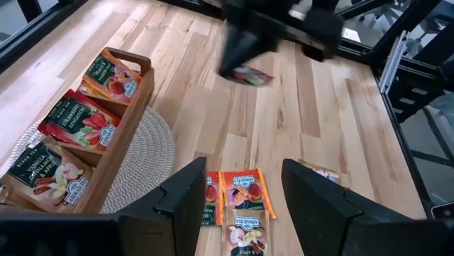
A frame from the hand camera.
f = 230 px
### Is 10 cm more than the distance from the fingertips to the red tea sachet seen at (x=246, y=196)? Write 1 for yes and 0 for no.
0

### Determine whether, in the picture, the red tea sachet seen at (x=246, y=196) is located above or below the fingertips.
below

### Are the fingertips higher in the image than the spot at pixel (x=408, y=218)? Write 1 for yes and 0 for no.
1

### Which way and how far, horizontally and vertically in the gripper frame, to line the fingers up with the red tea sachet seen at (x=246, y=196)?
1.5 cm right; 14.4 cm down

